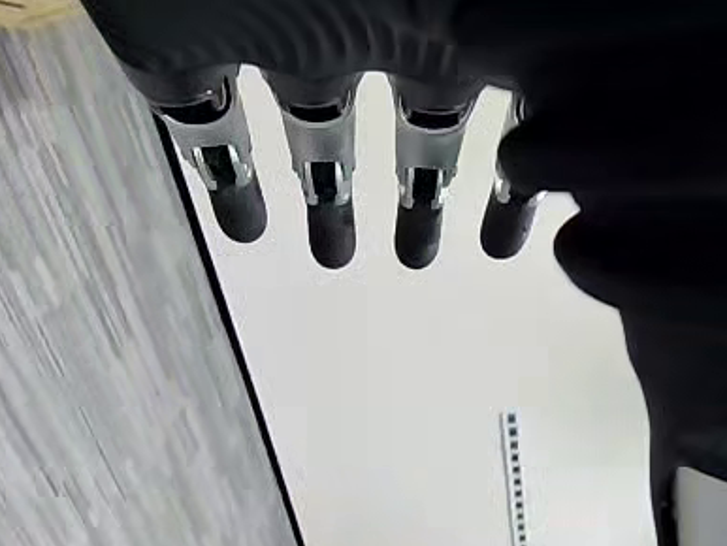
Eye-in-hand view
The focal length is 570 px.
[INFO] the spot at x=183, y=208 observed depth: 1989 millimeters
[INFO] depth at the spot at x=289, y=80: 107 millimeters
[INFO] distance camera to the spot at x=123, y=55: 92 millimeters
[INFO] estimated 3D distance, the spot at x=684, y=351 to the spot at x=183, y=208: 2037 millimeters
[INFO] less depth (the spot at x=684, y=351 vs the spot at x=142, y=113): The spot at x=684, y=351
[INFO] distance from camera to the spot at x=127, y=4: 80 millimeters
